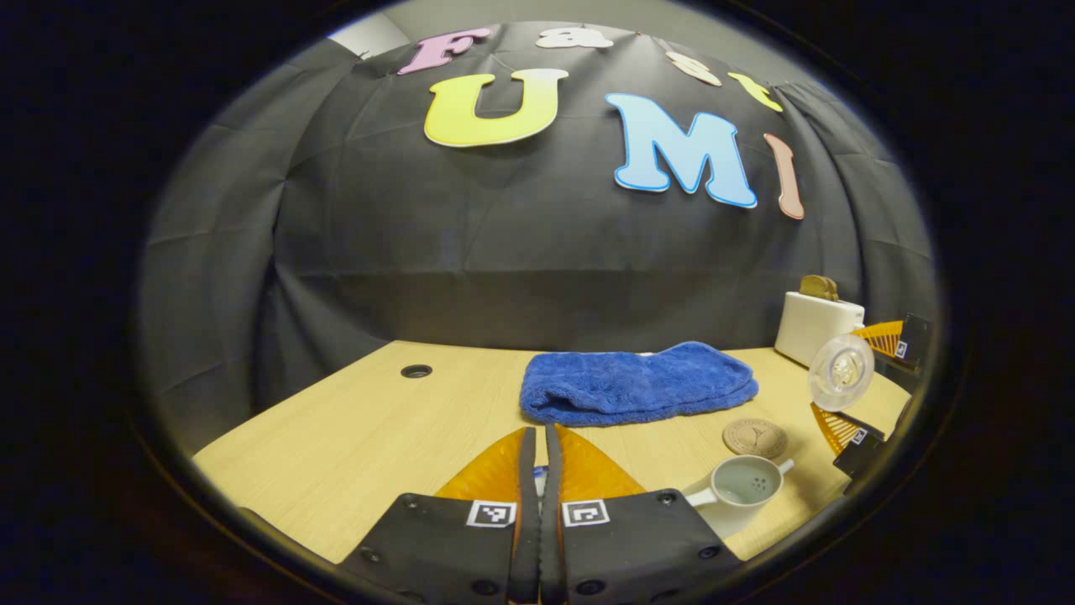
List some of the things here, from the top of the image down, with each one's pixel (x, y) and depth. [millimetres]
- colorful letter cutout: [648, 129]; 460 mm
- blue towel: [612, 388]; 342 mm

